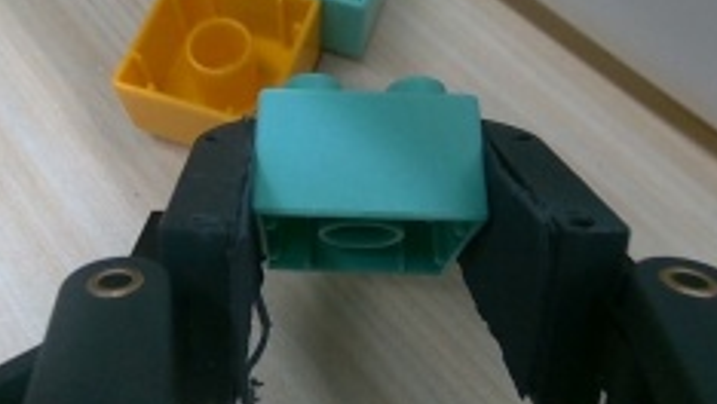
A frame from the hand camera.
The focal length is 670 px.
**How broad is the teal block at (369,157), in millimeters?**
The teal block at (369,157): about 30 millimeters.

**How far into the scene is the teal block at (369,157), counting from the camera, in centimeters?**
Its depth is about 9.0 centimeters.

